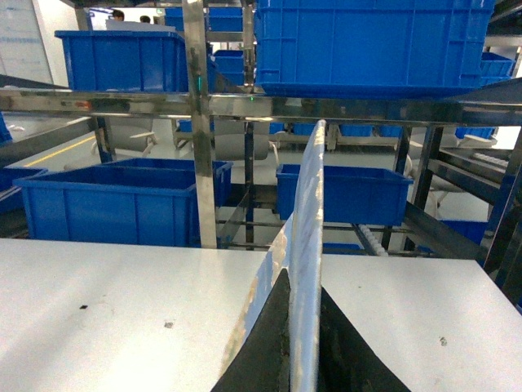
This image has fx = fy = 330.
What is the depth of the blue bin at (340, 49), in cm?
58.7
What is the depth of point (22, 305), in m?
0.60
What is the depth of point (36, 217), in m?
0.87
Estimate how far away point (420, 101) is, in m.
0.59
